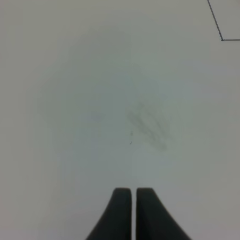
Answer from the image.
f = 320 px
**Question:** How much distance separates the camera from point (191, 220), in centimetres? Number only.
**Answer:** 33.6

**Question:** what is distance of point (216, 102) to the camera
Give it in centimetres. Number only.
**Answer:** 43.6

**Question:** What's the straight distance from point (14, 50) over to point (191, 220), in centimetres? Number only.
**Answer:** 33.8

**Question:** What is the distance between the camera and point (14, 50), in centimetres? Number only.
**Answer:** 47.7

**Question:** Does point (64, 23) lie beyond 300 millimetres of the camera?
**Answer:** Yes.

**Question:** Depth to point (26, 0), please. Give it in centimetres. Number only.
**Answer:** 54.8

